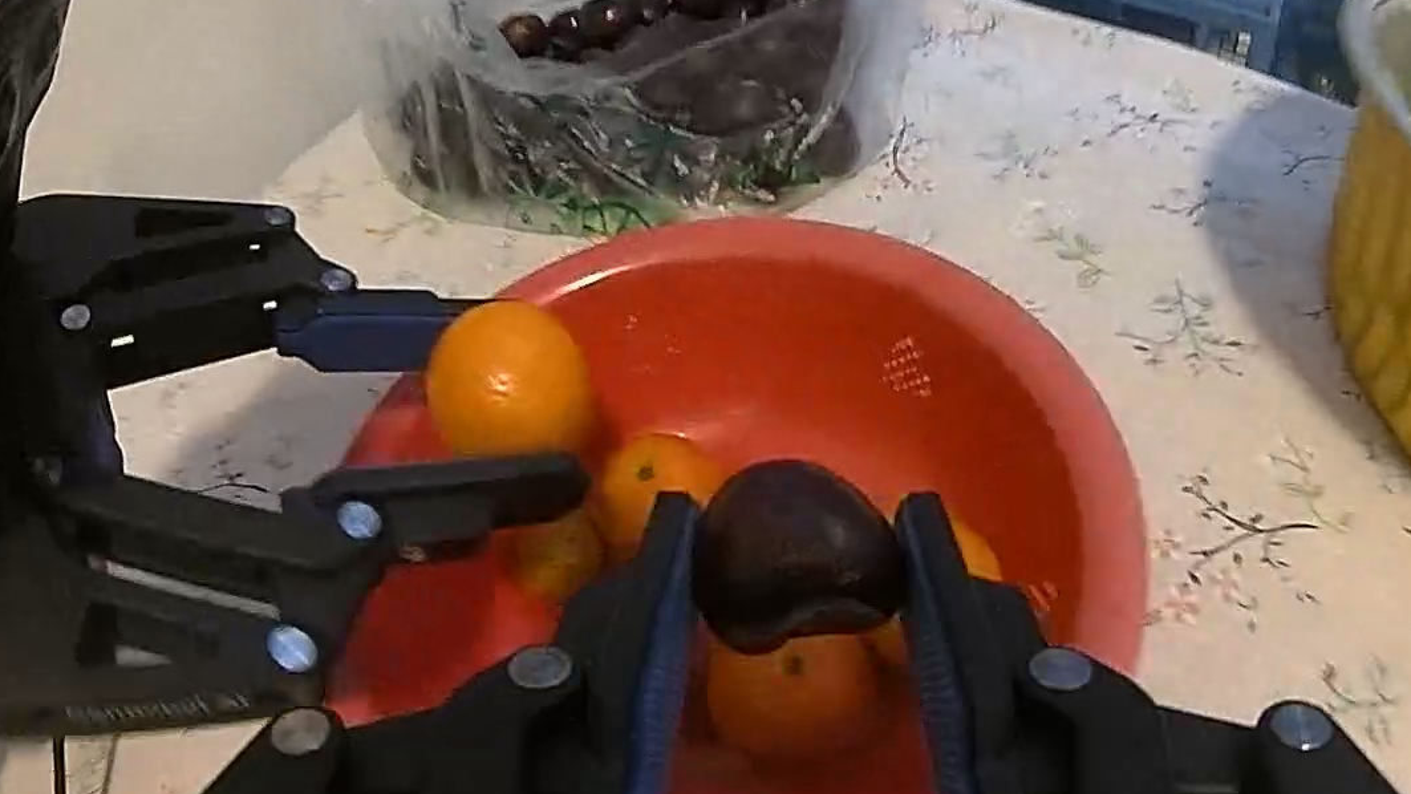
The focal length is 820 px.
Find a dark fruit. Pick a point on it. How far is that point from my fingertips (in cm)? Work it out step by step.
Where the fingertips would meet: at (801, 537), depth ≈ 12.9 cm
Dark fruit: at (797, 559), depth ≈ 10.3 cm
Forward = object depth − fingertip depth = 10.3 − 12.9 = -2.6 cm
Right of the fingertips ≈ -0.1 cm
Down from the fingertips ≈ -0.4 cm
Total distance = √(forward² + right² + down²) = √((-2.6)² + (-0.1)² + (-0.4)²) = 2.6 cm
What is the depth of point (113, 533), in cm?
9.9
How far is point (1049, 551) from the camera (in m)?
0.175
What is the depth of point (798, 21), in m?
0.305
